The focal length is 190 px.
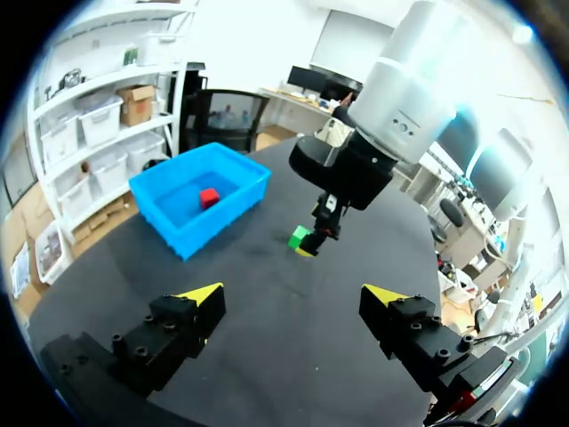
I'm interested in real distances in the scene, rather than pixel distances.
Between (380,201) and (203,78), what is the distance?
1759 mm

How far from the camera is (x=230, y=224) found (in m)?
0.328

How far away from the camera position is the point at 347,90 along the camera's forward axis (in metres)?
2.295

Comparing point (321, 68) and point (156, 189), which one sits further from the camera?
point (321, 68)

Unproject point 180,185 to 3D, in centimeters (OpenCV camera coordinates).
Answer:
(-23.9, -6.9, 34.8)

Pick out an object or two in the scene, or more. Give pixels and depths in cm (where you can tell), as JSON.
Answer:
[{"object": "red cube", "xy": [209, 197], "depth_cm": 31.3}, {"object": "green cube", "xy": [297, 237]}, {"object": "blue plastic box", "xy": [181, 227]}]

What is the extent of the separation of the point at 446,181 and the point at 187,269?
115.53 inches

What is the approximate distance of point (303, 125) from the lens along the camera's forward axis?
2982 millimetres

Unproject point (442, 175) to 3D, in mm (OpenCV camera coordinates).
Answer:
(2157, -604, 2019)

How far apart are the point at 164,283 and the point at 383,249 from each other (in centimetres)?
45.6

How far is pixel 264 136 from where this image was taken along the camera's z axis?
8.452 ft

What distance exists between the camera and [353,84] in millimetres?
2447

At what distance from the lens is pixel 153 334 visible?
0.148 ft

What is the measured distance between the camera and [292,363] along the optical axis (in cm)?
18.9

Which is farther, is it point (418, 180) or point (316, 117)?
point (316, 117)

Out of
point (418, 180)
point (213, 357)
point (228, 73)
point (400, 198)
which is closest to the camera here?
point (213, 357)

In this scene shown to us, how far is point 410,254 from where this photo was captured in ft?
1.432

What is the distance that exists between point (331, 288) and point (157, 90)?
1870mm
